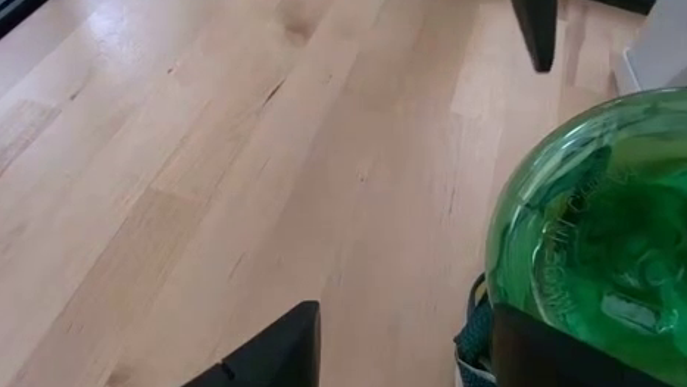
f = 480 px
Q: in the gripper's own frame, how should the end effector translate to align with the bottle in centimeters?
right by 7.1 and up by 0.9

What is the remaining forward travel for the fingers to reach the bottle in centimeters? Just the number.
2.5

